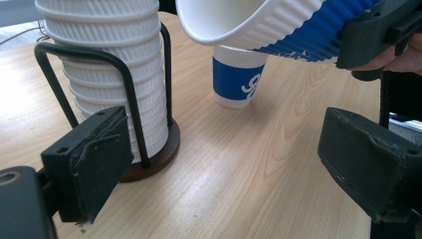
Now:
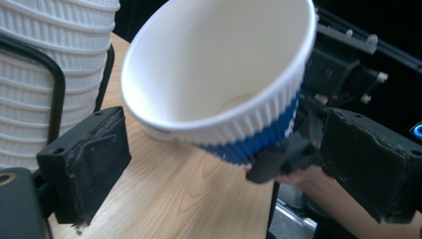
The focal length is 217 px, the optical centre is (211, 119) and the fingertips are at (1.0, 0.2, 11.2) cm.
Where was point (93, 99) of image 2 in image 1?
[160, 82]
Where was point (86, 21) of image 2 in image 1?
[130, 9]
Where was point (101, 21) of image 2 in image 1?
[143, 4]
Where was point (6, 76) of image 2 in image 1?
[90, 80]
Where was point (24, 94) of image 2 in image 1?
[106, 92]
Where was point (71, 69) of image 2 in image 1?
[132, 60]
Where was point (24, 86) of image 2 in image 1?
[104, 85]
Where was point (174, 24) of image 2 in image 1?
out of view
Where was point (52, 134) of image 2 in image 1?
[135, 122]
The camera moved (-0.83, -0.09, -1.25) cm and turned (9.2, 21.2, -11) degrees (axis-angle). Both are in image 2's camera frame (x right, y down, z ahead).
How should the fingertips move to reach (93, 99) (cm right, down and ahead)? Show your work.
Same point in image 1: (160, 82)
Lens distortion: small, but the shift is too small to rely on once the turn is undone
Depth by eye ≈ 17.8 cm
Right of the camera = (x - centre x) × depth / focal length = (93 - 211) × 17.8 / 217 = -9.7 cm
Down from the camera = (y - centre y) × depth / focal length = (99 - 119) × 17.8 / 217 = -1.6 cm
From the fingertips = (right, down, depth) - fingertips = (-9.7, -1.6, 17.8) - (1.0, 0.2, 11.2) = (-10.7, -1.8, 6.6) cm
Between the fingers? no
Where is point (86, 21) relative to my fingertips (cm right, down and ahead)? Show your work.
Same point in image 1: (130, 9)
Lens distortion: small
Corrected for the turn = (130, 9) rotated by (-9.2, -21.2, 11) degrees = (56, 9)
Disparity in x = 56 - 86 = -30 px
Pixels from centre = 56 - 211 = -155 px
Depth = (focal length × move right - pixels from centre × move ahead) / disparity = (217 × (-0.83) - (-155) × (-1.25)) / (-30) = (-180.11 - 193.75) / (-30) = -373.86 / (-30) = 12.5 cm
Right of the camera = (x - centre x) × depth / focal length = (86 - 211) × 12.5 / 217 = -7.2 cm
Down from the camera = (y - centre y) × depth / focal length = (21 - 119) × 12.5 / 217 = -5.6 cm
From the fingertips = (right, down, depth) - fingertips = (-7.2, -5.6, 12.5) - (1.0, 0.2, 11.2) = (-8.2, -5.8, 1.3) cm
Between the fingers? no
